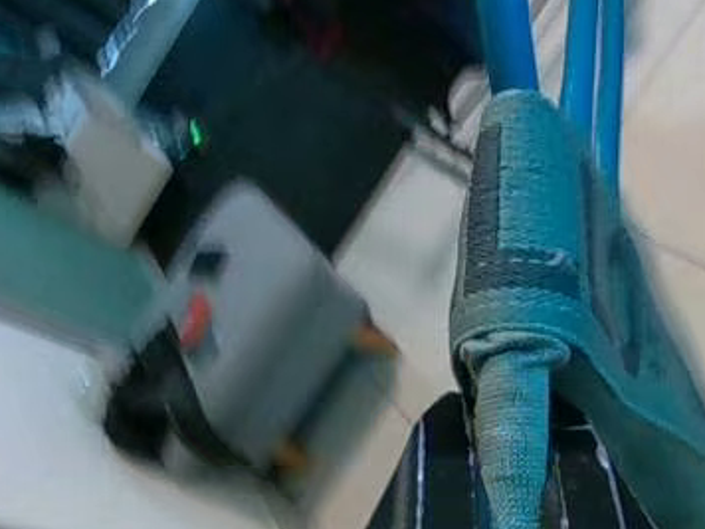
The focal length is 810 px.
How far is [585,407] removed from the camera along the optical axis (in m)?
0.098

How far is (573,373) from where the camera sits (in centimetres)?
9.5

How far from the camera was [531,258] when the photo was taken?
9.8 cm

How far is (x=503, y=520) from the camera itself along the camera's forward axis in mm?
78

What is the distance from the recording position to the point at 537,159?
4.40 inches

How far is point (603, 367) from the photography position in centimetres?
9.9

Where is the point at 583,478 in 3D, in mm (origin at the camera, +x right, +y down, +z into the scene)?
(24, 22, 81)

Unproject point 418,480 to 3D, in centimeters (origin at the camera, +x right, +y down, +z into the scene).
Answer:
(0.7, 2.2, 8.0)

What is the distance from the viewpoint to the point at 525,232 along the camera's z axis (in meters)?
0.101

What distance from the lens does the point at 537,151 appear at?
4.45 inches

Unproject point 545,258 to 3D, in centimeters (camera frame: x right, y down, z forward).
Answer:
(2.4, -0.1, 9.9)

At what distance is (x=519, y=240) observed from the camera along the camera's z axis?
10.0cm
